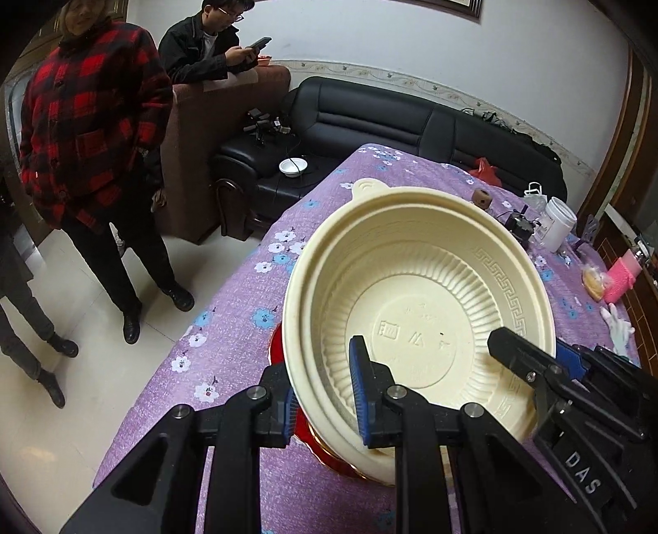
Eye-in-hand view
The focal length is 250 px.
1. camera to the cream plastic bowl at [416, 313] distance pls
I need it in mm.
Somewhere near 146 millimetres.
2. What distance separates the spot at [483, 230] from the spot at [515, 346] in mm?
Just about 69 millimetres.
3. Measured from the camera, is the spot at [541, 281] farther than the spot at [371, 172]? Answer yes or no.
No
